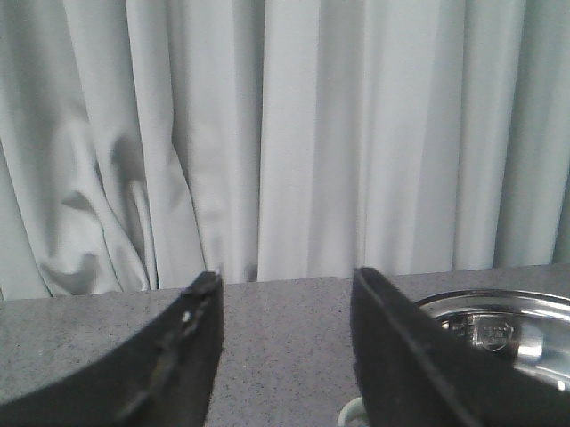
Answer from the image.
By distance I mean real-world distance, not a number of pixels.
* **the spot at x=139, y=294 distance from the spot at x=340, y=150:** 37.9 centimeters.
* **the spot at x=528, y=57 depth:** 68.5 centimeters.
* **distance from camera to the spot at x=121, y=146:** 62.7 centimeters.
* **measured depth of the spot at x=520, y=201:** 76.0 centimeters.
* **true distance the spot at x=528, y=57 to the spot at x=520, y=201:** 23.8 centimeters.
